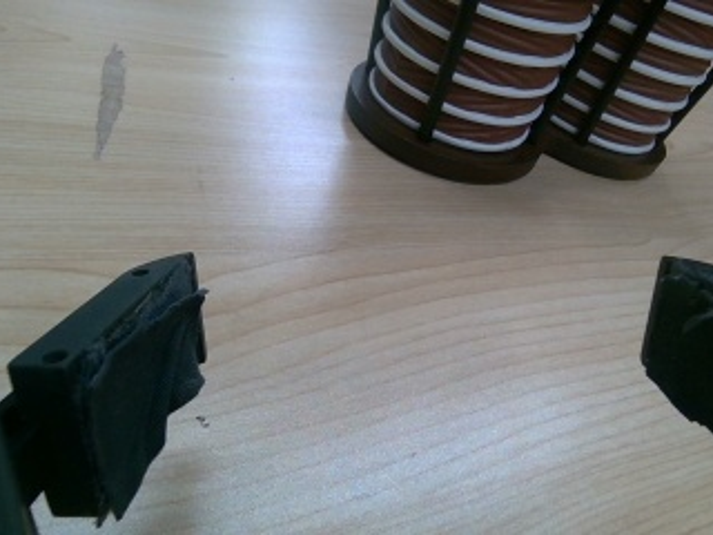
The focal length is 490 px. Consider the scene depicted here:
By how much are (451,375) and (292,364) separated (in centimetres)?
4.9

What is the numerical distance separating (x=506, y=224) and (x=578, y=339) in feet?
0.204

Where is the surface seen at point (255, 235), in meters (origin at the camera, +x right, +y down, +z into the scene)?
(-0.036, -0.011, 0.172)

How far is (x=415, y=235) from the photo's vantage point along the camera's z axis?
0.632 feet

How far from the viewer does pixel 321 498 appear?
11.5cm

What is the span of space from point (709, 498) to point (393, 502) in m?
0.098

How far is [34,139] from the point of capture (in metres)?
0.180

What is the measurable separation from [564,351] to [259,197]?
125mm

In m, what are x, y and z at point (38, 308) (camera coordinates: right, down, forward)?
(-0.086, 0.011, 0.134)

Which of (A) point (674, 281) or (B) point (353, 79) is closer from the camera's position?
(A) point (674, 281)

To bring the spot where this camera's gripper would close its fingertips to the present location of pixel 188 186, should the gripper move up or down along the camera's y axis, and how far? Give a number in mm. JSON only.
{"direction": "up", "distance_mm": 38}

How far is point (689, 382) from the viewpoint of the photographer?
0.080 metres

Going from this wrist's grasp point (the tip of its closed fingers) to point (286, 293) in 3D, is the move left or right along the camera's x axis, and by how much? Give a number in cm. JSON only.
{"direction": "left", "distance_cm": 3.6}

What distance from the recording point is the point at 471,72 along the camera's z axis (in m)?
0.198

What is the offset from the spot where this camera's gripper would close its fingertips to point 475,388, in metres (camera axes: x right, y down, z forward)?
(0.023, 0.030, 0.034)

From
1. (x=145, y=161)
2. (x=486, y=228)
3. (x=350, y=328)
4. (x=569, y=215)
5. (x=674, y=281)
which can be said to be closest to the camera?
(x=674, y=281)

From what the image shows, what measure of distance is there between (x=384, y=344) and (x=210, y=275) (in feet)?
0.194

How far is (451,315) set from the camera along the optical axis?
166 millimetres

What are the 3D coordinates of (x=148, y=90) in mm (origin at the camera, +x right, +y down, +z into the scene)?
(-93, -80, 220)

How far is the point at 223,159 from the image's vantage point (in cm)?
19.8

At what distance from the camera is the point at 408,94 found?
21.7 centimetres

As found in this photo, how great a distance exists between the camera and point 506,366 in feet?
0.512

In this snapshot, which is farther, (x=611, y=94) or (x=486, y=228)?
(x=611, y=94)

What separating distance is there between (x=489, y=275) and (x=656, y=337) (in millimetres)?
99

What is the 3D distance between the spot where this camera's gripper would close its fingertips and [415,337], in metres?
0.046

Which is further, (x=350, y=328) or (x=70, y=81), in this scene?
(x=70, y=81)

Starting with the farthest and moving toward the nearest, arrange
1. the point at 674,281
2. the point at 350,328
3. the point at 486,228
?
the point at 486,228
the point at 350,328
the point at 674,281
